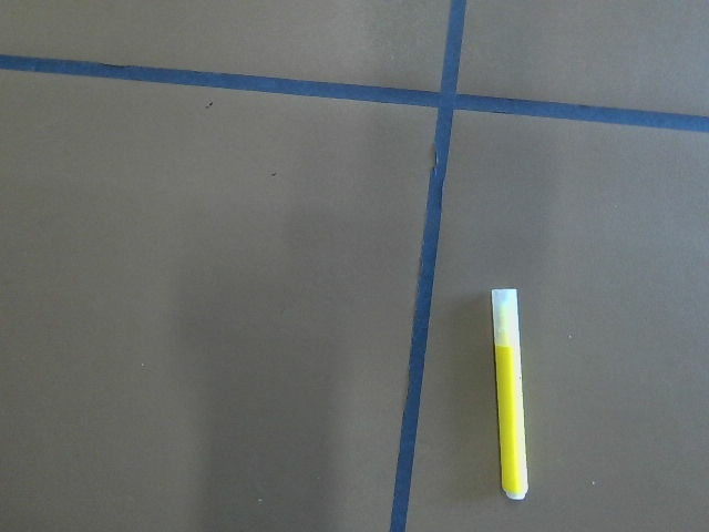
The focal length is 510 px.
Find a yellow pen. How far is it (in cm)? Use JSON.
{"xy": [505, 318], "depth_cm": 33.0}
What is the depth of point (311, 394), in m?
0.34
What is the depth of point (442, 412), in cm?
33.7
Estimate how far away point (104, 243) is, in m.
0.35
